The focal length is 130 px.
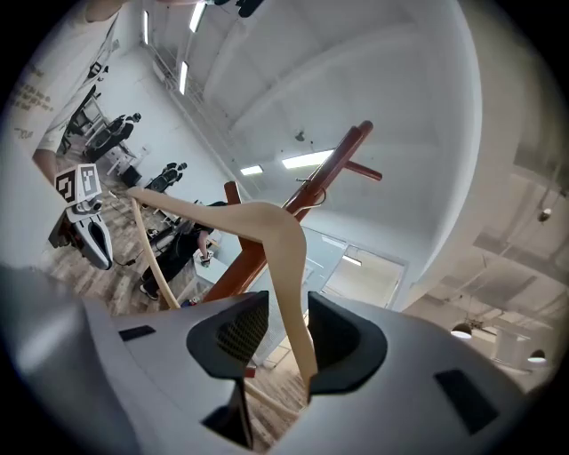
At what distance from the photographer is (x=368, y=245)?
1.908 m

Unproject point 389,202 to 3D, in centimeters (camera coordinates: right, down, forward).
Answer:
(195.9, -44.0, 218.0)

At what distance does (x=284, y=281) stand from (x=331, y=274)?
210.0cm

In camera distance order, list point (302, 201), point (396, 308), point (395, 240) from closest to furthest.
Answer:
point (302, 201)
point (396, 308)
point (395, 240)

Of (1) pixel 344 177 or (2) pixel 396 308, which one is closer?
(2) pixel 396 308

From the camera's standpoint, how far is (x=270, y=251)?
0.395 ft

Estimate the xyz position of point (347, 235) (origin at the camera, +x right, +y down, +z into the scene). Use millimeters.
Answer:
(1056, 188, 2239)

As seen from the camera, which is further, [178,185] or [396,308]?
[178,185]

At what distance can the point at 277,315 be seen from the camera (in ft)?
6.217

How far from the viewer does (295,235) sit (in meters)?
0.123

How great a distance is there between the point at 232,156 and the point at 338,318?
570.1 cm

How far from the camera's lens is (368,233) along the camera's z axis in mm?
2040

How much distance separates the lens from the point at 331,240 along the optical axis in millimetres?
2381

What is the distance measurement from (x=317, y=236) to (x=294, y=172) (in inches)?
74.46

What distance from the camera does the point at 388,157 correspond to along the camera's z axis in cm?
178.5

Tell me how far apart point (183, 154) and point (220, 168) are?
4.635ft

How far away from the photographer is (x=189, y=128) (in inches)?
135.32

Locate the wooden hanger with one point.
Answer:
[289,267]
